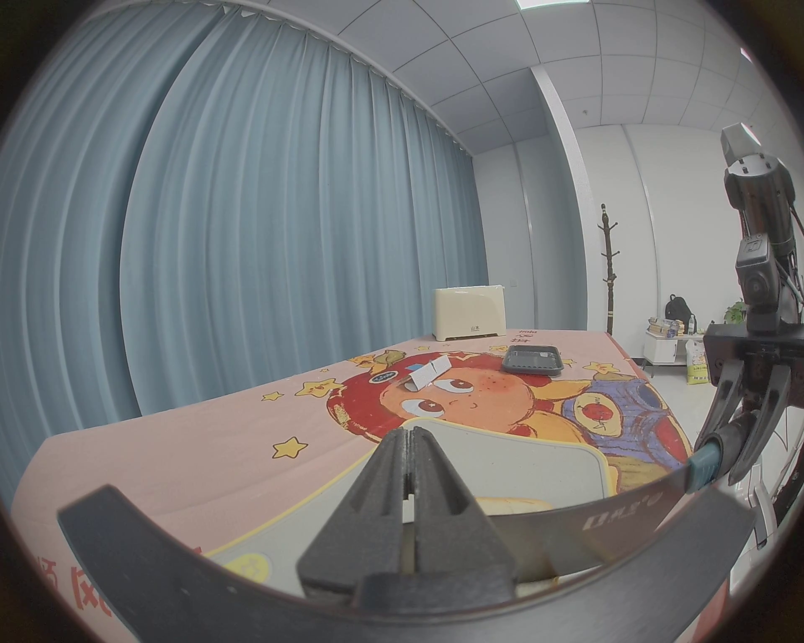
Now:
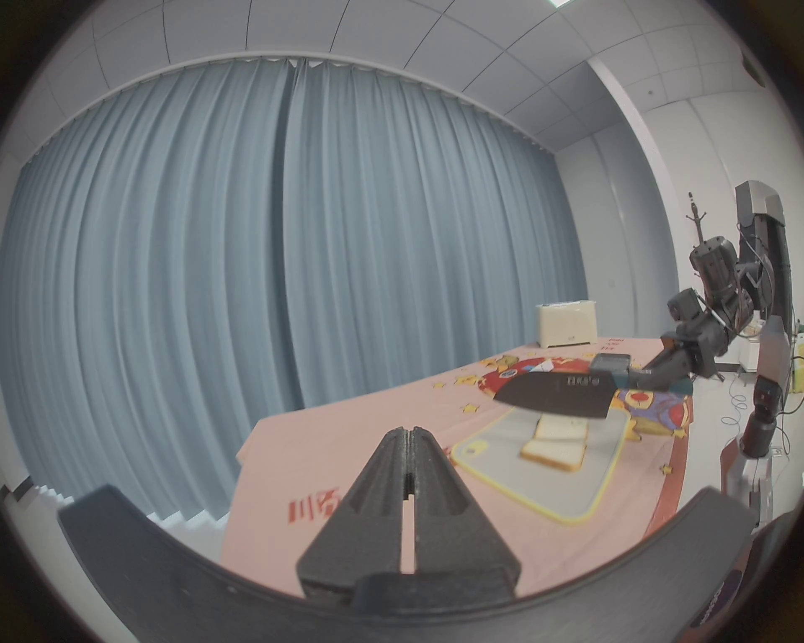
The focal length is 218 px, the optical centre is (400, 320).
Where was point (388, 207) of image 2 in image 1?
[272, 167]
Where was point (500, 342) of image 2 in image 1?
[395, 337]
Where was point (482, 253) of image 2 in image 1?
[379, 236]
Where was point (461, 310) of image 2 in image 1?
[349, 298]
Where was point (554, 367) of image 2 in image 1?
[452, 365]
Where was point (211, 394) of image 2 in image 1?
out of view
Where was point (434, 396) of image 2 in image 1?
[251, 415]
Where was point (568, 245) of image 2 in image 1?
[473, 245]
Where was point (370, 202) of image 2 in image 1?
[249, 158]
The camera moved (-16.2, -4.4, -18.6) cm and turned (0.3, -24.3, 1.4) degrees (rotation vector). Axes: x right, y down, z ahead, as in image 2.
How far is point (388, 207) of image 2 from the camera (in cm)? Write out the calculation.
Same point in image 1: (272, 167)
Lens distortion: too large to triangulate
Estimated depth ≈ 113.6 cm
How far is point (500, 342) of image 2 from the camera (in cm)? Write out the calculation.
Same point in image 1: (395, 337)
Lens distortion: small
With the camera's turn undone = (395, 337) rotated by (-0.3, 24.3, -1.4) degrees = (493, 339)
Disparity in x = 493 - 500 = -7 px, too small to triangulate
Estimated depth ≈ 146.8 cm
